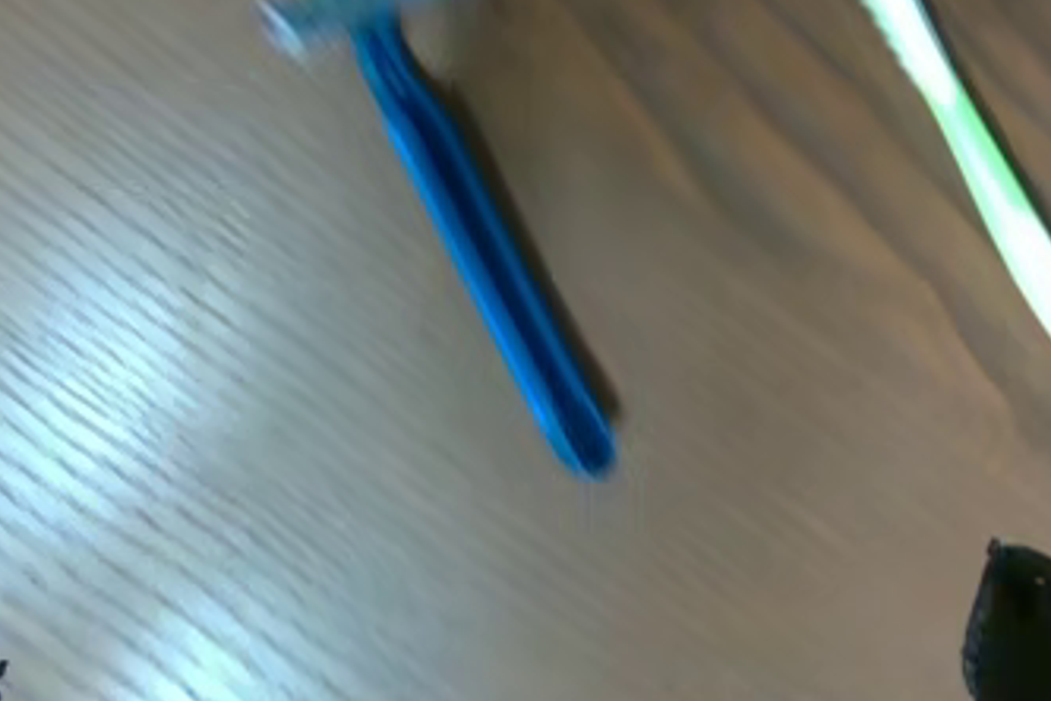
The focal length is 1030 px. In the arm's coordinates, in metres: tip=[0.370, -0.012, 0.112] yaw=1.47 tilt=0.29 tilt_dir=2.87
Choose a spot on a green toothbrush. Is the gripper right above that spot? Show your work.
Green toothbrush: pixel (1036, 276)
Going straight down, the gripper lands at: (426, 308)
Offset right in the picture ~ 0.129 m
Offset up in the picture ~ 0.007 m
Picture right, in the arm's axes = (cos(yaw), sin(yaw)) = (cos(1.47), sin(1.47)) = (0.101, 0.995)
Picture up, in the arm's axes = (-sin(yaw), cos(yaw)) = (-0.995, 0.101)
Move = offset right * picture right + offset up * picture up = 0.129 * (0.101, 0.995) + 0.007 * (-0.995, 0.101) = (0.006, 0.129) m
New position = tip + move = (0.370, -0.012) + (0.006, 0.129) = (0.376, 0.117) m
Length of the move = sqrt(0.006**2 + 0.129**2) = 0.129 m
Lined up (within 0.02 m)? 0.129 >= 0.02, so no
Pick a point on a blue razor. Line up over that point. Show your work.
Blue razor: pixel (358, 1)
Going straight down, the gripper lands at: (426, 308)
Offset right in the picture ~ -0.013 m
Offset up in the picture ~ 0.062 m
Picture right, in the arm's axes = (cos(yaw), sin(yaw)) = (cos(1.47), sin(1.47)) = (0.101, 0.995)
Picture up, in the arm's axes = (-sin(yaw), cos(yaw)) = (-0.995, 0.101)
Move = offset right * picture right + offset up * picture up = -0.013 * (0.101, 0.995) + 0.062 * (-0.995, 0.101) = (-0.063, -0.007) m
New position = tip + move = (0.370, -0.012) + (-0.063, -0.007) = (0.307, -0.019) m
Length of the move = sqrt((-0.063)**2 + (-0.007)**2) = 0.063 m
Already lined up (within 0.02 m)? 0.063 >= 0.02, so no
